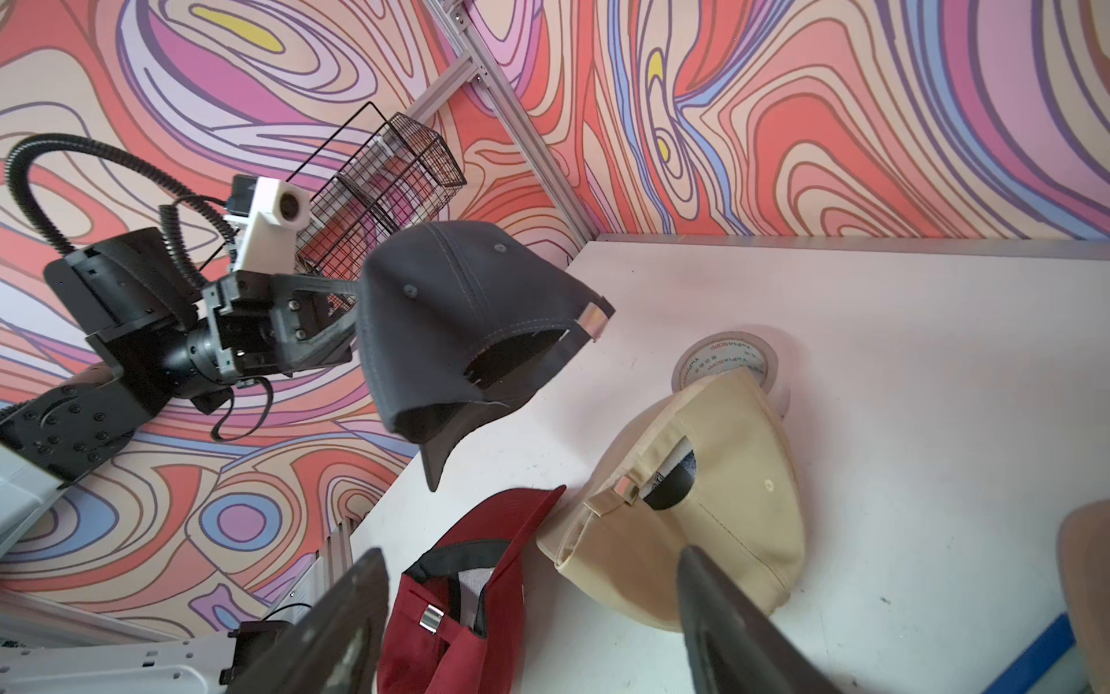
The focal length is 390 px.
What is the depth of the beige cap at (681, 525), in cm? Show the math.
True size ≈ 18.1 cm
Edge pixels: (579, 586), (791, 461)
Size in the image = √((791 − 579)² + (586 − 461)²) = 246 px
Distance = focal length × true size ÷ size in the image = 390 × 18.1 ÷ 246 = 28.7 cm
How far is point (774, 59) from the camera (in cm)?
38.7
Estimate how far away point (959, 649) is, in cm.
22.6
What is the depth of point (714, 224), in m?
0.59
